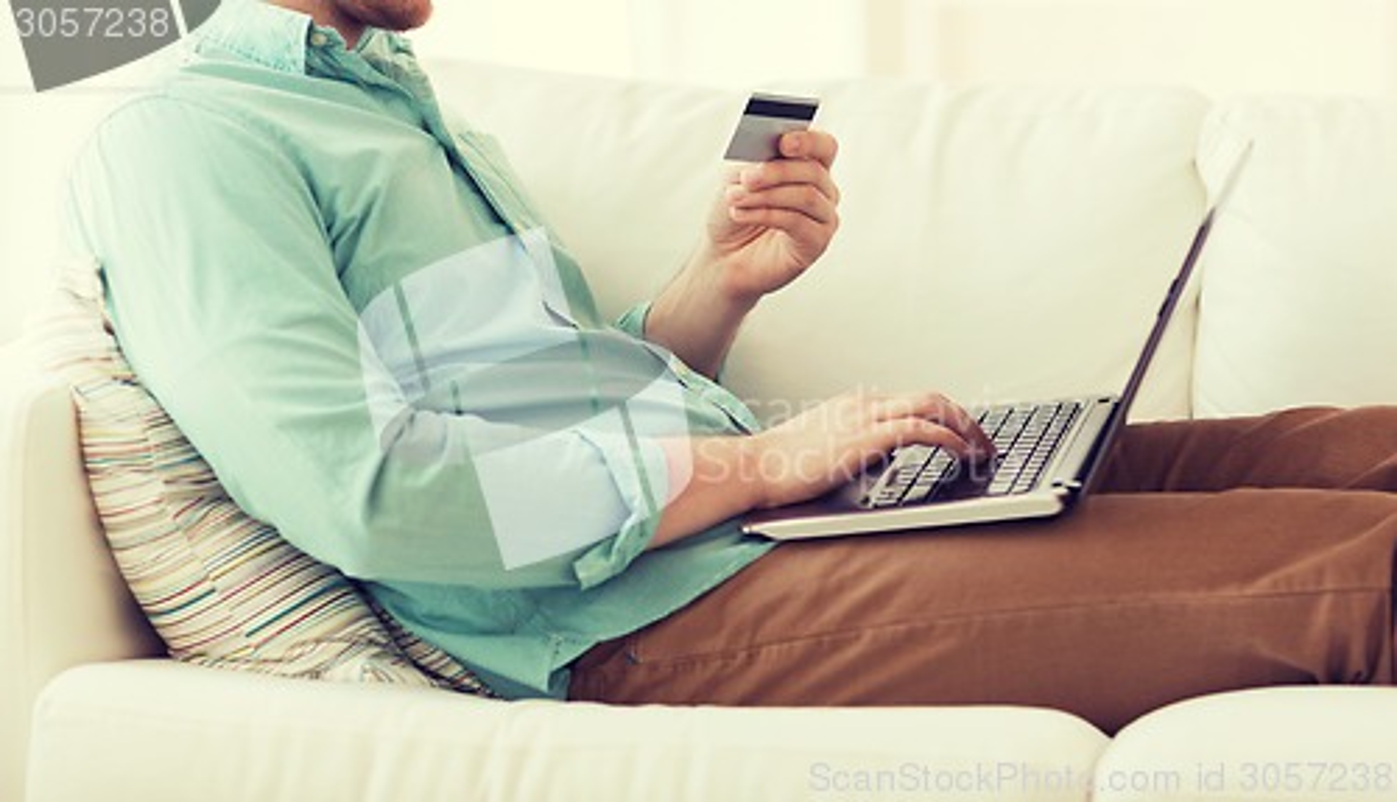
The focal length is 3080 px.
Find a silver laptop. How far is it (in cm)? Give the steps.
Pixel: (1012, 476)
Edge pixels: (750, 532), (1247, 152)
Size in pixels = √((1247 − 750)² + (532 − 152)²) = 626 px
True size ≈ 46.2 cm
Depth = focal length × true size ÷ size in pixels = 3080 × 46.2 ÷ 626 = 227.3 cm
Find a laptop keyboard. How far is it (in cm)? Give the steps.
Pixel: (996, 479)
Edge pixels: (864, 498), (1079, 412)
Size in pixels = √((1079 − 864)² + (498 − 412)²) = 232 px
True size ≈ 17.6 cm
Depth = focal length × true size ÷ size in pixels = 3080 × 17.6 ÷ 232 = 233.7 cm
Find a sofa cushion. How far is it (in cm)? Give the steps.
Pixel: (917, 236)
Edge pixels: (442, 96), (1174, 269)
Size in pixels = √((1174 − 442)² + (269 − 96)²) = 752 px
True size ≈ 68.4 cm
Depth = focal length × true size ÷ size in pixels = 3080 × 68.4 ÷ 752 = 280.1 cm
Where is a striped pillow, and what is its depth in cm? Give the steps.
Pixel: (210, 535)
Edge pixels: (32, 328), (467, 691)
Size in pixels = √((467 − 32)² + (691 − 328)²) = 567 px
True size ≈ 41.9 cm
Depth = focal length × true size ÷ size in pixels = 3080 × 41.9 ÷ 567 = 227.6 cm
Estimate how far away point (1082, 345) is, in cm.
277.3
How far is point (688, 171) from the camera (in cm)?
286.5
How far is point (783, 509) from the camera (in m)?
2.293
